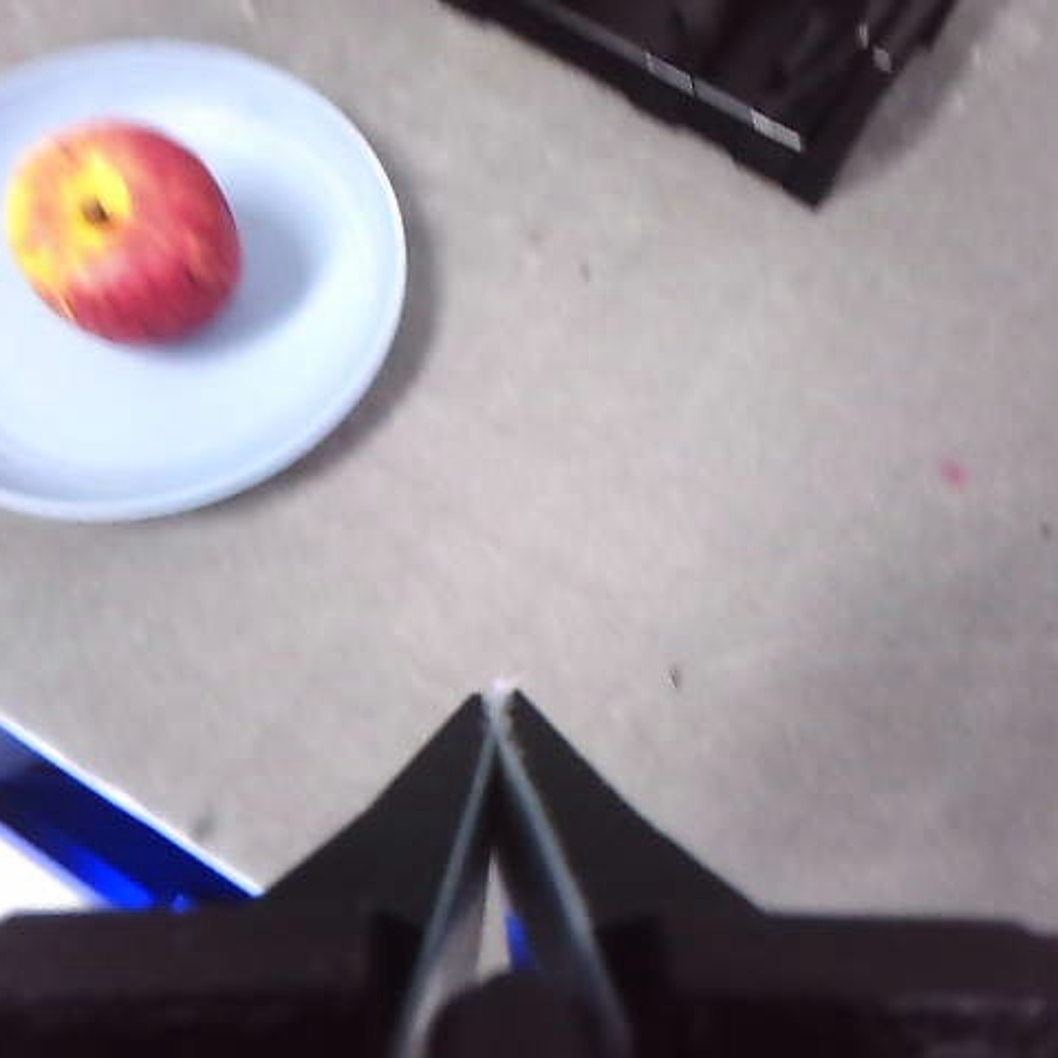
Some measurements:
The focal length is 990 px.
<question>Edge to edge, how wide is the apple in mm? Roughly is fine. Spell it out.</question>
<answer>Sixty-seven millimetres</answer>
<question>Which would the camera see as farther away: the apple or the plate?</question>
<answer>The plate</answer>
